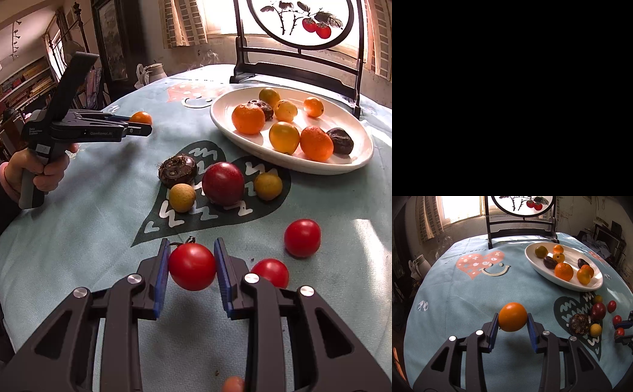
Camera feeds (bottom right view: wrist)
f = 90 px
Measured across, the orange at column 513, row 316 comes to 36 mm.
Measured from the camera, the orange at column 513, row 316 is 103 mm away.
